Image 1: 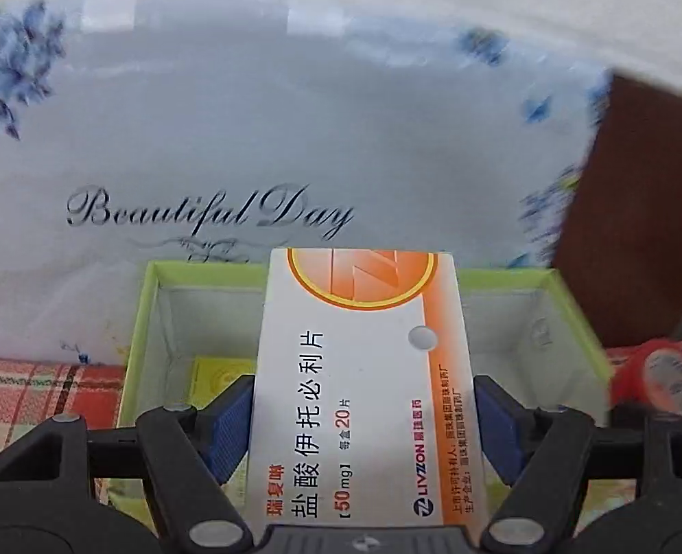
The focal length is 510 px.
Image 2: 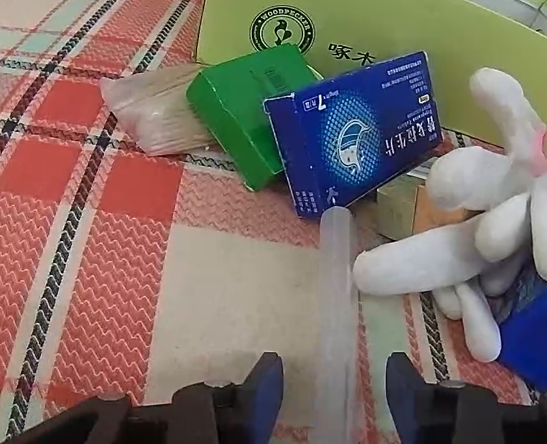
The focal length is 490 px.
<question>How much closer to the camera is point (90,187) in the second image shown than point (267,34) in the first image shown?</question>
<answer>0.034 m.</answer>
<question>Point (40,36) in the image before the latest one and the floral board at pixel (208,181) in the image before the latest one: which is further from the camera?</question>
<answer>The floral board at pixel (208,181) in the image before the latest one.</answer>
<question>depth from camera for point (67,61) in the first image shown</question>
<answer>0.220 m.</answer>
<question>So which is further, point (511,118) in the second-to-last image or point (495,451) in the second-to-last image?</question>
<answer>Point (511,118) in the second-to-last image.</answer>
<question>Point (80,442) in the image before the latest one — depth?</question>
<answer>0.083 m.</answer>
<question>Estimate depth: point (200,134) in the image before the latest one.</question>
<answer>0.260 m.</answer>
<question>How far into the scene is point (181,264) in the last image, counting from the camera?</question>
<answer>0.187 m.</answer>
